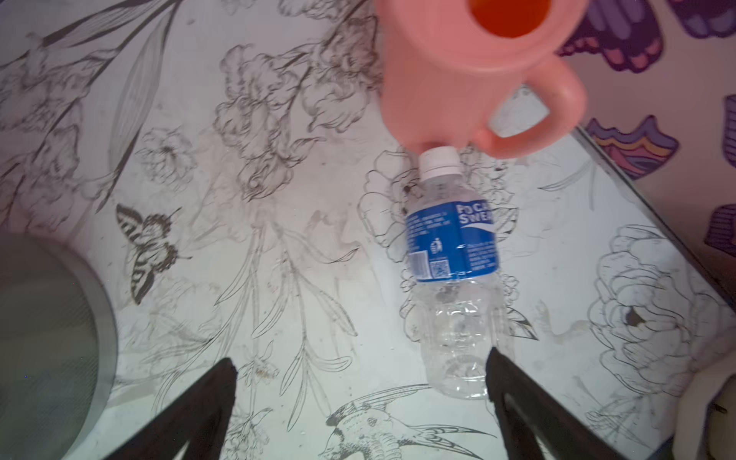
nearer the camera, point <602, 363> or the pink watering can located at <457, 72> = the pink watering can located at <457, 72>
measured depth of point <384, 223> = 0.237 metres
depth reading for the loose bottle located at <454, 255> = 0.173 metres
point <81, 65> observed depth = 0.264 metres
